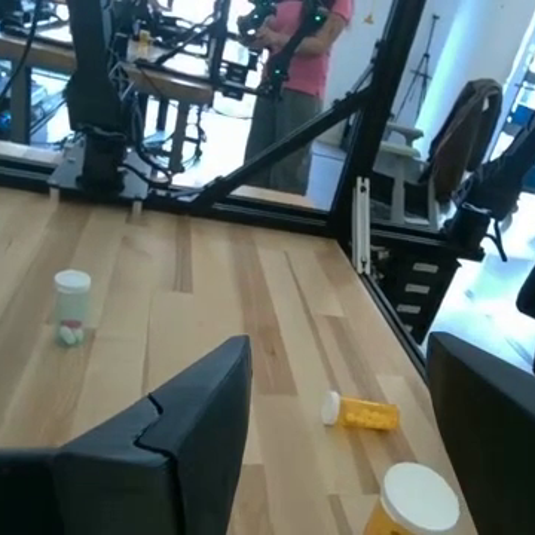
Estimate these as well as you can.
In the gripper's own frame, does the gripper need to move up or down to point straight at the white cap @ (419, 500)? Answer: Down
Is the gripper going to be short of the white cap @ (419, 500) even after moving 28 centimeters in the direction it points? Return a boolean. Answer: False
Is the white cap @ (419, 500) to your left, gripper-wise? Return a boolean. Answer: False
